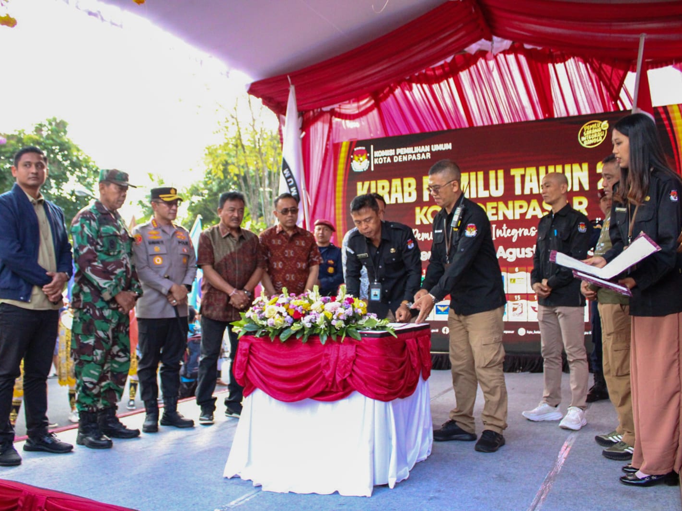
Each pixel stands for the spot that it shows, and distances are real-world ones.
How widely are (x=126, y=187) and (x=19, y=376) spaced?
1.50 meters

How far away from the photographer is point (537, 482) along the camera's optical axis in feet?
10.0

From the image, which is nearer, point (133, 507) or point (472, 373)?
point (133, 507)

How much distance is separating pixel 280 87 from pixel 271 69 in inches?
12.8

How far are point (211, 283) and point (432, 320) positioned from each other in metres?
3.21

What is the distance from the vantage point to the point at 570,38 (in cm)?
533

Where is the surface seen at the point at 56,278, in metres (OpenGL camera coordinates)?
(-1.85, -0.15, -3.80)

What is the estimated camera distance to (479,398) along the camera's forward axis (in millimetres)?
5367

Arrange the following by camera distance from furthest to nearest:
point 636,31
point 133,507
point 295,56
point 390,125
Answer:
point 390,125 → point 295,56 → point 636,31 → point 133,507

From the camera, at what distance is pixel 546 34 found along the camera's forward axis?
5417 millimetres

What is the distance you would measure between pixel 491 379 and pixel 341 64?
413 centimetres

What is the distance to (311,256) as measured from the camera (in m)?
5.25

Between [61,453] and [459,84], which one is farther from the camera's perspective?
[459,84]

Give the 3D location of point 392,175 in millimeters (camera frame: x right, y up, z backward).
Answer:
(652, 1014, -7422)

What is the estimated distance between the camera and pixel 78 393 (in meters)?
4.06

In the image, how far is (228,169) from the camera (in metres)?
17.7

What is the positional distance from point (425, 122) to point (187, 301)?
13.4 feet

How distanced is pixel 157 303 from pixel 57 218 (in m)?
0.97

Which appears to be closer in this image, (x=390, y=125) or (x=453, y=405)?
(x=453, y=405)

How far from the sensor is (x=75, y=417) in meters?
5.38

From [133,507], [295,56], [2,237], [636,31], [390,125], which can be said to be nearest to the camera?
[133,507]

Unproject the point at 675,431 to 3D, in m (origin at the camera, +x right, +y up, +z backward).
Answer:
(1.57, -0.82, -2.78)

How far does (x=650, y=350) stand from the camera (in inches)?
112
